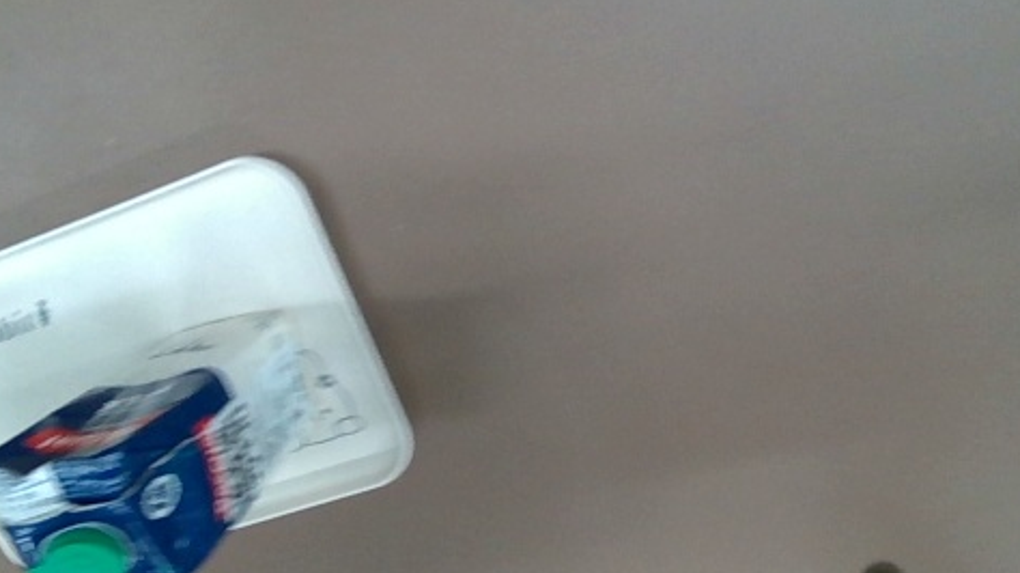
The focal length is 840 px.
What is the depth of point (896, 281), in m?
0.465
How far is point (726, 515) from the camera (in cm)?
52.5
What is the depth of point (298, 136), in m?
0.460
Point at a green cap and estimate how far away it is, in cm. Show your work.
Position in the image: (85, 567)
Opposite edges: (39, 563), (128, 563)
Size in pixels = 128 − 39 = 89 px
Actual size ≈ 3.3 cm
Depth = focal length × actual size ÷ size in pixels = 840 × 3.3 ÷ 89 = 31.1 cm
